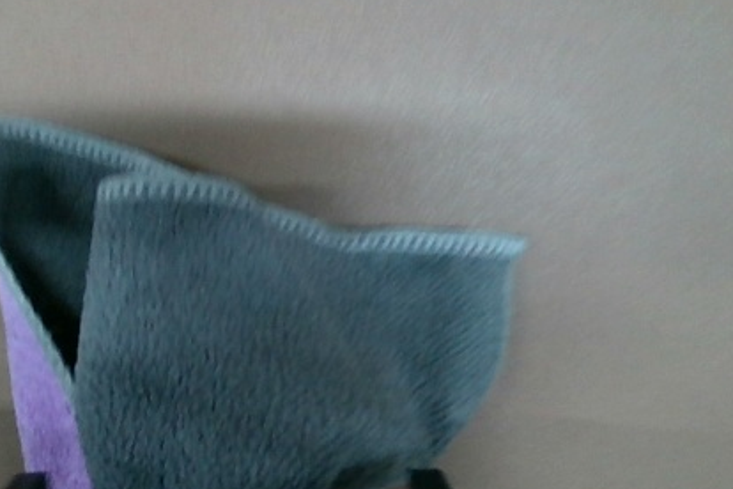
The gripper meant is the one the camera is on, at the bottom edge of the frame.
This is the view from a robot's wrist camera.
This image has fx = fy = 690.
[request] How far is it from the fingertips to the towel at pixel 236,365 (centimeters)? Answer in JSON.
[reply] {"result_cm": 4.2}
